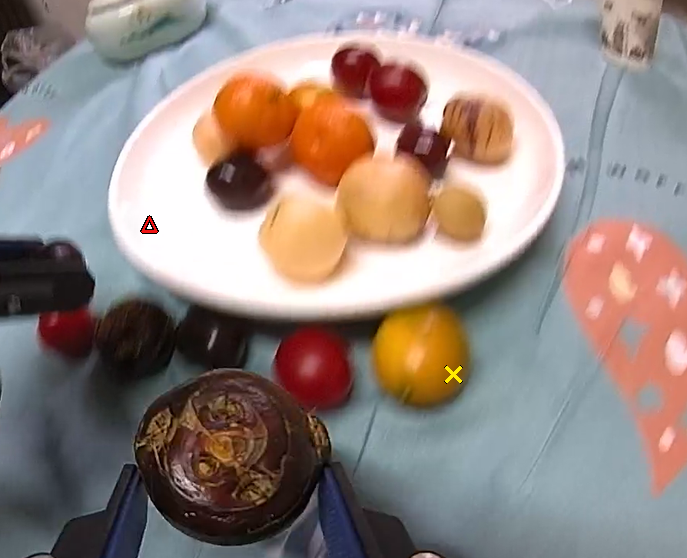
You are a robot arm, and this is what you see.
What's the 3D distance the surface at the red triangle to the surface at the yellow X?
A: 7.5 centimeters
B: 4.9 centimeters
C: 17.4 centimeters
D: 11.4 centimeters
C
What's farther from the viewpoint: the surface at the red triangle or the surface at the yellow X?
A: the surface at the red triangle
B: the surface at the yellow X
A
